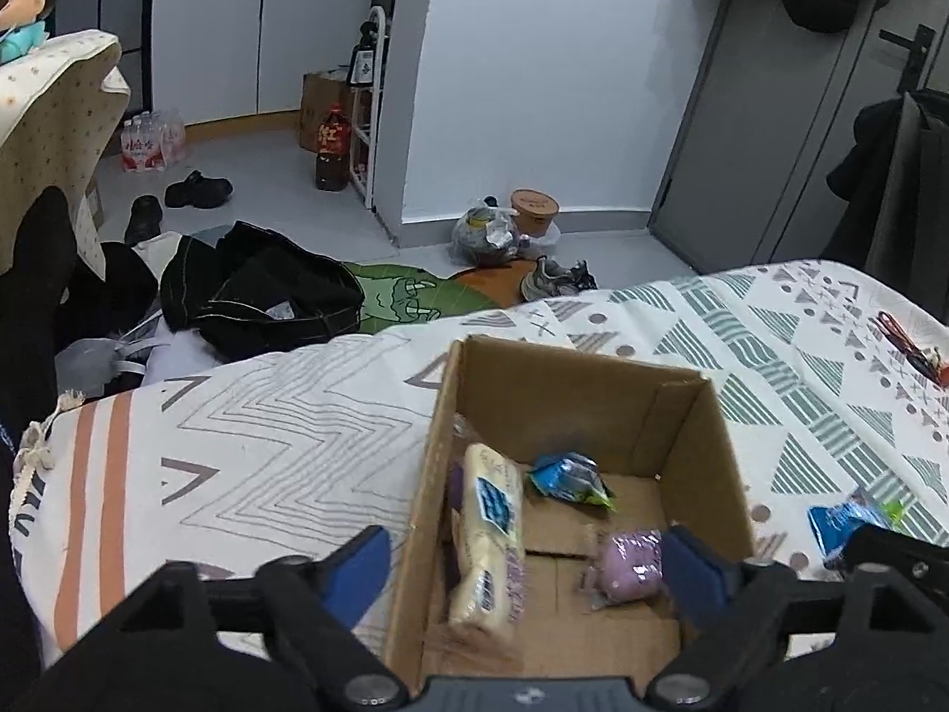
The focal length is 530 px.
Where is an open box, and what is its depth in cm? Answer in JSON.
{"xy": [704, 460], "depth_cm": 29.4}
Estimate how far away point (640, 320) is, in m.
0.510
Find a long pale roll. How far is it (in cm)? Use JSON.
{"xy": [486, 539], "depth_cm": 25.9}
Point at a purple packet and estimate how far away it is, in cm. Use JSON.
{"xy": [629, 564], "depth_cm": 28.6}
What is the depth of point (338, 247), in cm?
134.2
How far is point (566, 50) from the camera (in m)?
1.184
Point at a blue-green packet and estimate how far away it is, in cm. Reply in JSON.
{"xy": [572, 478], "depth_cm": 32.2}
